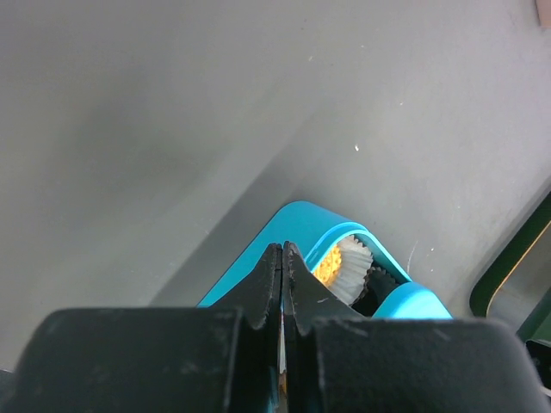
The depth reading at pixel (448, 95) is 26.2 cm.
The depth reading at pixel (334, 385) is 2.9 cm.
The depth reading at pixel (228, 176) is 19.8 cm.
